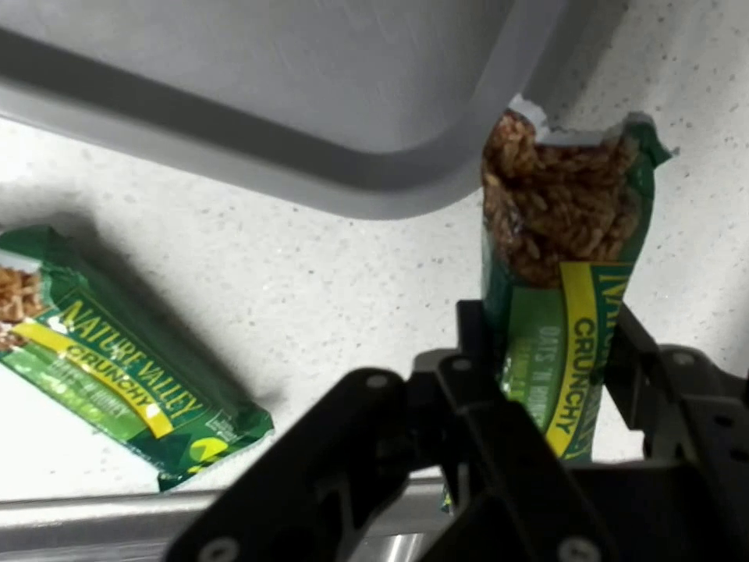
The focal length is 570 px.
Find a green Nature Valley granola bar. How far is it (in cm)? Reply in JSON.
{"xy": [47, 317], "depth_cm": 18.2}
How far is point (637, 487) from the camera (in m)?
0.090
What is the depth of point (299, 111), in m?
0.193
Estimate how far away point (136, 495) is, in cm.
25.9
